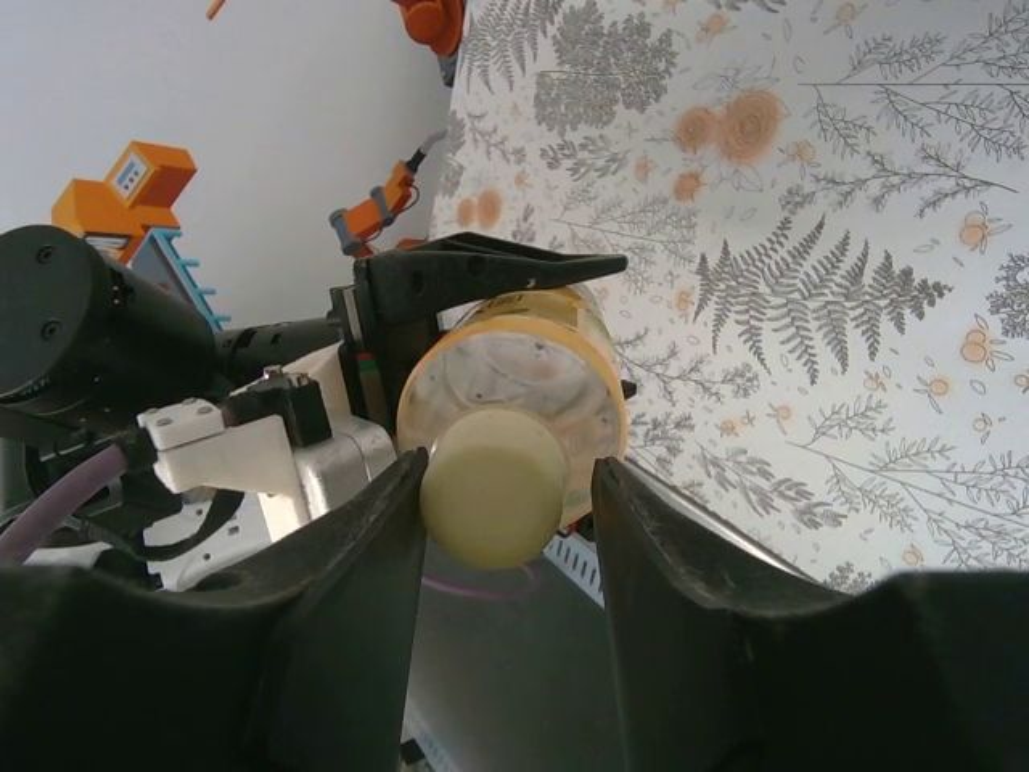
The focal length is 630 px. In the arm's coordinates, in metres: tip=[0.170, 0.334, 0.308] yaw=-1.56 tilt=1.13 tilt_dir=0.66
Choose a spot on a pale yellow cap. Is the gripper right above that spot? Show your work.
Pale yellow cap: at (494, 481)
Where the gripper would land: (579, 454)
Offset right in the picture: about 0.013 m (measured in the arm's xy plane; from this camera angle, the point appears left of the landing spot)
Offset up in the picture: about 0.001 m
Picture right, in the arm's axes = (cos(yaw), sin(yaw)) = (cos(-1.56), sin(-1.56)) = (0.011, -1.000)
Picture up, in the arm's axes = (-sin(yaw), cos(yaw)) = (1.000, 0.011)
Move = offset right * picture right + offset up * picture up = 0.013 * (0.011, -1.000) + 0.001 * (1.000, 0.011) = (0.001, -0.013) m
New position = tip + move = (0.170, 0.334) + (0.001, -0.013) = (0.171, 0.321) m
Distance to move = sqrt(0.001^2 + (-0.013)^2) = 0.013 m
Lined up (within 0.02 m)? 0.013 < 0.02, so yes
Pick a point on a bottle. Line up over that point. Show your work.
Bottle: at (523, 341)
Where the gripper would land: (579, 454)
Offset right in the picture: about -0.009 m
Offset up in the picture: about 0.029 m
Picture right, in the arm's axes = (cos(yaw), sin(yaw)) = (cos(-1.56), sin(-1.56)) = (0.011, -1.000)
Picture up, in the arm's axes = (-sin(yaw), cos(yaw)) = (1.000, 0.011)
Move = offset right * picture right + offset up * picture up = -0.009 * (0.011, -1.000) + 0.029 * (1.000, 0.011) = (0.029, 0.009) m
New position = tip + move = (0.170, 0.334) + (0.029, 0.009) = (0.199, 0.343) m
Distance to move = sqrt(0.029^2 + 0.009^2) = 0.030 m
Lined up before the move (within 0.02 m)? 0.030 >= 0.02, so no
